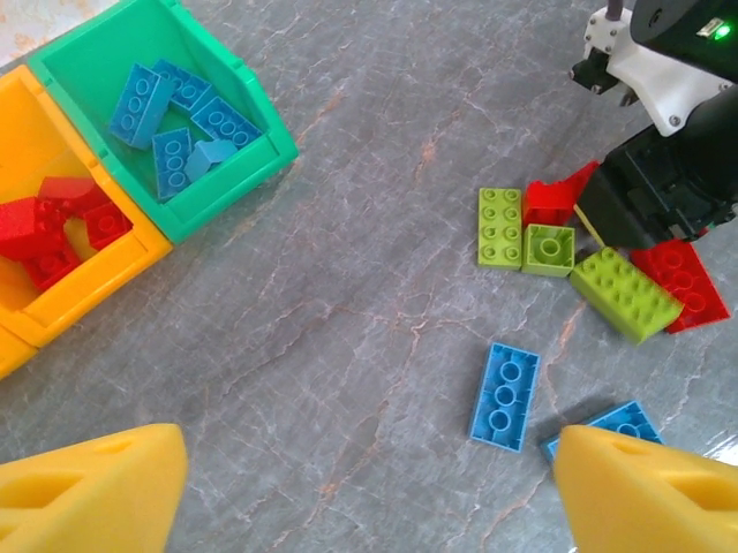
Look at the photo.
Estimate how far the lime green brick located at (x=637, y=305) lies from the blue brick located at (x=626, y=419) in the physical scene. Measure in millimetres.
roughly 76mm
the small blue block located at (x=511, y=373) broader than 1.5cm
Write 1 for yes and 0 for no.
1
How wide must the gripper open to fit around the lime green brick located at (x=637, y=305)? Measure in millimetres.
roughly 40mm
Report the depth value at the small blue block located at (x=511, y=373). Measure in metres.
roughly 0.299m
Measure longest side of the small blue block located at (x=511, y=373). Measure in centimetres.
roughly 6.3cm
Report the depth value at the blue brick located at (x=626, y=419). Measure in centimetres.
roughly 28.3cm
